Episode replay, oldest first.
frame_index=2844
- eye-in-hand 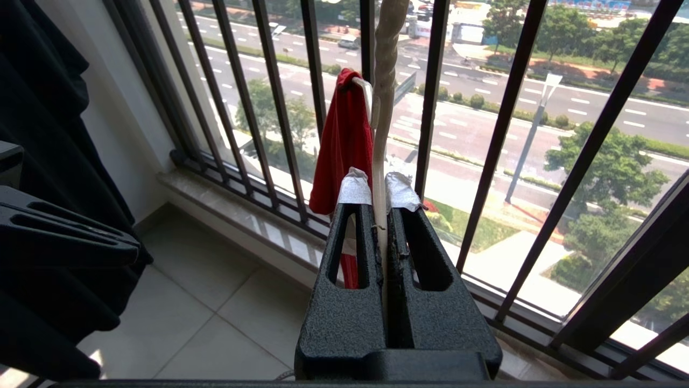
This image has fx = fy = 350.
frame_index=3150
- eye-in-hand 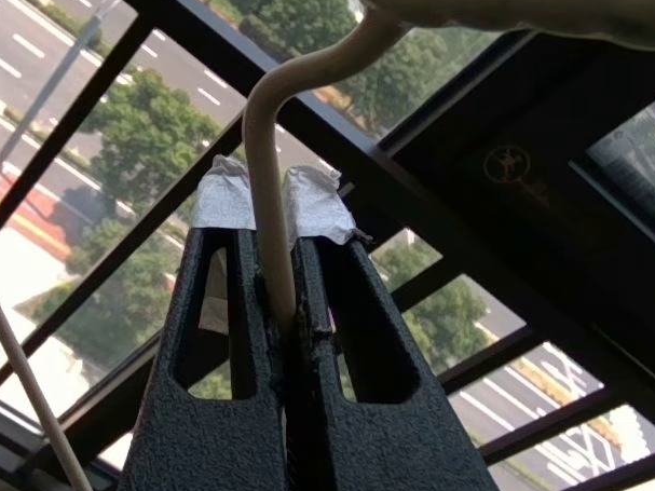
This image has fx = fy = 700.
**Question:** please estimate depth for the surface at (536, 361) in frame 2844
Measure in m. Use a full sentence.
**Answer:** The surface at (536, 361) in frame 2844 appears at a camera distance of 0.89 m.

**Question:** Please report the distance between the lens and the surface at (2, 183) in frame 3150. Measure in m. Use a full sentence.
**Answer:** The surface at (2, 183) in frame 3150 sits 0.61 m from the camera.

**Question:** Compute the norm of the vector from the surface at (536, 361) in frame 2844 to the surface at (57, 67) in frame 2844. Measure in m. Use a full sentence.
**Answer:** As the crow flies, the surface at (536, 361) in frame 2844 to the surface at (57, 67) in frame 2844 is 1.20 m.

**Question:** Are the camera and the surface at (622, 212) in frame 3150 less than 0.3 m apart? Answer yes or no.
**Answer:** No

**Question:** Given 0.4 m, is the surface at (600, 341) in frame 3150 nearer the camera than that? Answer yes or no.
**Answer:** No

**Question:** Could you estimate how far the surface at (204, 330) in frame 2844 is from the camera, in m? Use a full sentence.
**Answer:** The distance from the camera to the surface at (204, 330) in frame 2844 is 1.26 m.

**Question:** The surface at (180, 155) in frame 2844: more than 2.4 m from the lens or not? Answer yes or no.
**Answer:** No

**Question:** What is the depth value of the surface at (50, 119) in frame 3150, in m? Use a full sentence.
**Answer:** The camera's distance to the surface at (50, 119) in frame 3150 comes out to 0.57 m.

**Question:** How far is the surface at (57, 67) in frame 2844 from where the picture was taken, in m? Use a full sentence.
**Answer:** The camera sees the surface at (57, 67) in frame 2844 at a depth of 0.55 m.

